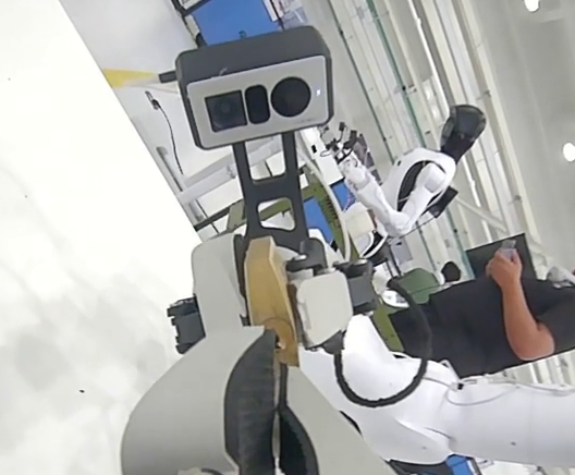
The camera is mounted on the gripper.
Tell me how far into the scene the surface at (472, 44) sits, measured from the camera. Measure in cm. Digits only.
541.4
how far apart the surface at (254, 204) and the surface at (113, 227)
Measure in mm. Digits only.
225
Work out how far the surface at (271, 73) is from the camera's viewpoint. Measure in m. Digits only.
0.246
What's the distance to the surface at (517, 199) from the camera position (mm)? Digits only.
5686
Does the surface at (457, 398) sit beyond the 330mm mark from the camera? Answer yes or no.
Yes.
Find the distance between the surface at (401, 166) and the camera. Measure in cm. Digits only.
278.8
